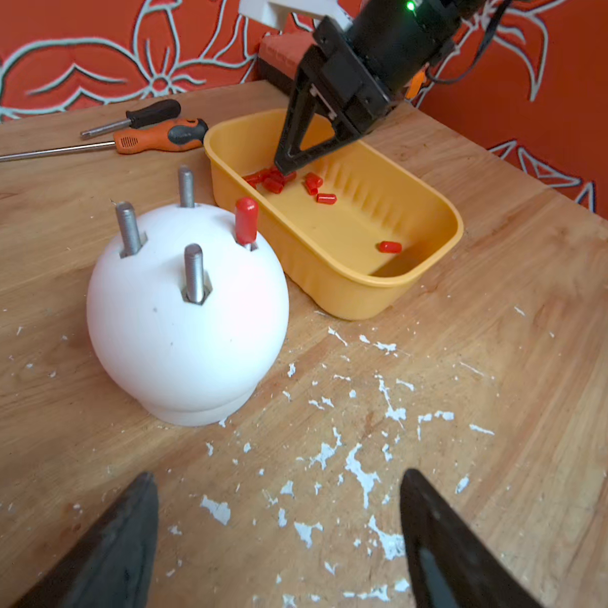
1. How much lateral travel brings the tool tip in line with the yellow tray at (350, 275)?
Right by 5.4 centimeters.
2. How much lateral travel brings the tool tip in line with the red cap at (245, 218)?
Left by 1.5 centimeters.
3. How far should I advance the hand so its fingertips are level with the yellow tray at (350, 275)?
16.6 centimeters.
